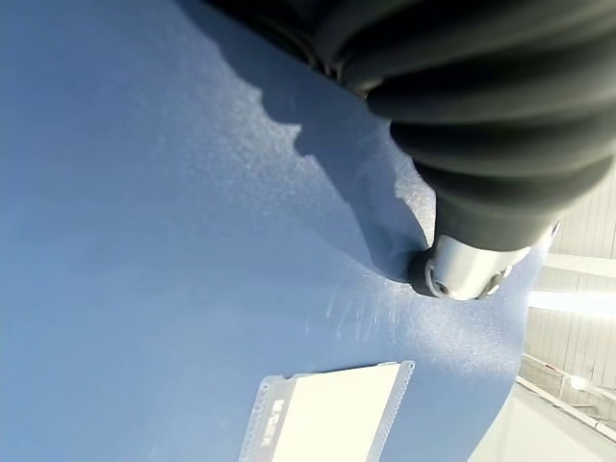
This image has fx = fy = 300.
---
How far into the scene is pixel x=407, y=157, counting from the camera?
~11 centimeters
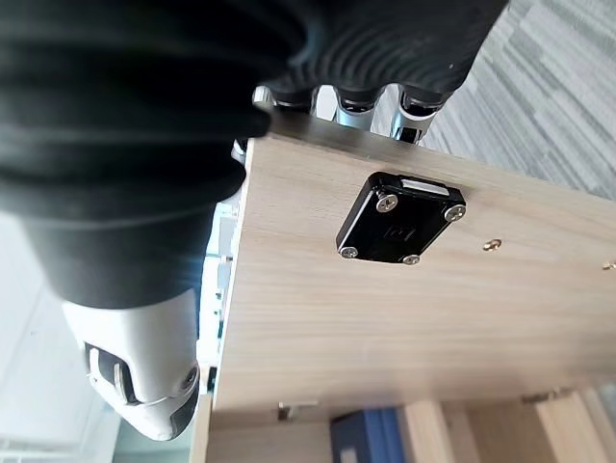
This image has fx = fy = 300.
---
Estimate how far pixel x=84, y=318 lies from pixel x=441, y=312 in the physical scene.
~22 centimeters
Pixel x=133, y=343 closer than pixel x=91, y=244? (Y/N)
N
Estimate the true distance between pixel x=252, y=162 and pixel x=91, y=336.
~7 centimeters
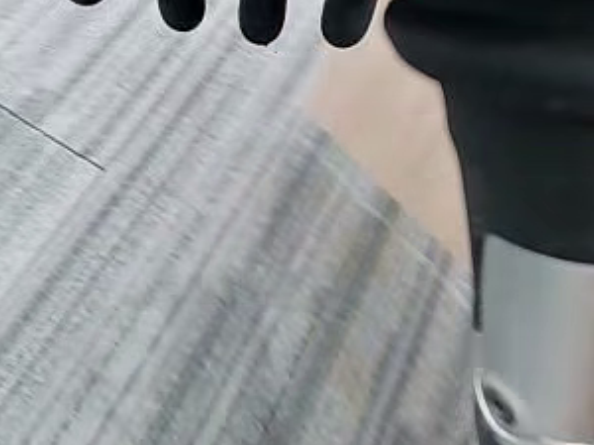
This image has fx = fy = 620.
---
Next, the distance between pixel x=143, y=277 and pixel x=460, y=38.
~45 centimeters
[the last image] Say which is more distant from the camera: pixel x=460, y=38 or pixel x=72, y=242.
pixel x=72, y=242
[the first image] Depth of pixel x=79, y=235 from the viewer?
~7 centimeters
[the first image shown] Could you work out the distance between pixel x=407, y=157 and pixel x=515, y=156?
~5 centimeters
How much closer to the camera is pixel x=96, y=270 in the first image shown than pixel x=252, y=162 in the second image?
3 centimeters
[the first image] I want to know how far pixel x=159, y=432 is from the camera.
~10 centimeters
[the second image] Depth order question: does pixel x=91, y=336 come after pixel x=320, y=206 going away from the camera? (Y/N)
N
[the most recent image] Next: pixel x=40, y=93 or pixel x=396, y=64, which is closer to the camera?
pixel x=396, y=64
